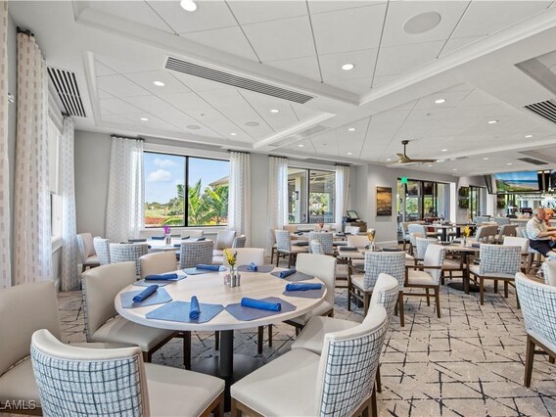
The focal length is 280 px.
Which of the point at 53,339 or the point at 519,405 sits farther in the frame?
the point at 519,405

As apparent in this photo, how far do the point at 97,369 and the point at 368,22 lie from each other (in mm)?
3081

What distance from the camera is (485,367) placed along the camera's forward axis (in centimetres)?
253

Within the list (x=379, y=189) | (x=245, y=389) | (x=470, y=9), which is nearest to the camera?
(x=245, y=389)

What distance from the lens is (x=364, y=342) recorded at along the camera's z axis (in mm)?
1148

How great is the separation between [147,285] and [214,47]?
250 centimetres

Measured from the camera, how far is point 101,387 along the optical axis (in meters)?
0.96

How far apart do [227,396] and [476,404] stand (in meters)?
1.84

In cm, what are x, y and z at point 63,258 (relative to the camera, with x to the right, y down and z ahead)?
(-374, 88, 495)

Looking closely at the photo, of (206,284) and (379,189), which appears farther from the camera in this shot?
(379,189)

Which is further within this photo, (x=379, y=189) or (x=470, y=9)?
(x=379, y=189)

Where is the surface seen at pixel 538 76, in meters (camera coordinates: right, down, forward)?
(3.26, -1.64, 3.45)

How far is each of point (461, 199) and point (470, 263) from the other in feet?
35.8

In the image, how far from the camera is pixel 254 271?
9.25 feet

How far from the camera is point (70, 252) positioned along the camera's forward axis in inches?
200

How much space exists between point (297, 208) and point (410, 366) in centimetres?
757

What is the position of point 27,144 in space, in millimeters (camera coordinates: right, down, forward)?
(-2342, -601, 2663)

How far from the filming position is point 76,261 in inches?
205

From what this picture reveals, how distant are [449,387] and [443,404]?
27cm

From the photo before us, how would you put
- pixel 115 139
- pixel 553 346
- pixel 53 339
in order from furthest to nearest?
pixel 115 139, pixel 553 346, pixel 53 339

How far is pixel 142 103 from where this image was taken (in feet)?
15.0

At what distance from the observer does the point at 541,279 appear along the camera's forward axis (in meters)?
5.54

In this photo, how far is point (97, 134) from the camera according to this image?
20.1 ft
